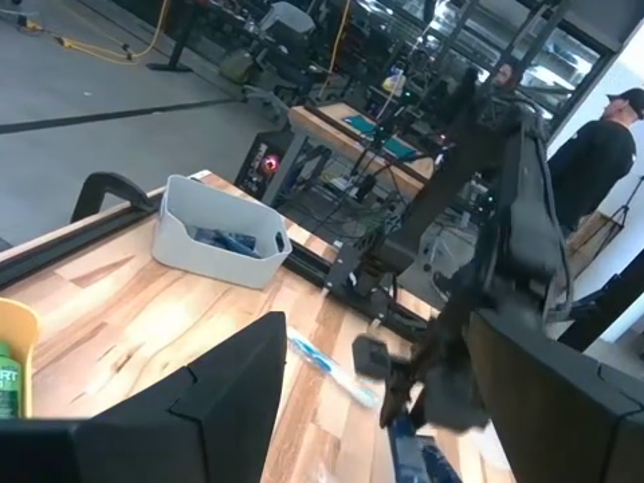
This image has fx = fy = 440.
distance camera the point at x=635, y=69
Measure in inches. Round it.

Its depth is about 145 inches.

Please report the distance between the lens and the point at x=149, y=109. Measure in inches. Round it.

I'd say 141 inches.

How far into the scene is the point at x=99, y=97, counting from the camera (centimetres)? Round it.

About 329 centimetres from the camera.

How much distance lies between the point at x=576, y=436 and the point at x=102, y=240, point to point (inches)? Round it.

Just about 26 inches.

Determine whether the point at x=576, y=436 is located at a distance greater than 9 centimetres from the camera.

no

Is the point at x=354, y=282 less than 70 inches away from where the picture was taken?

yes

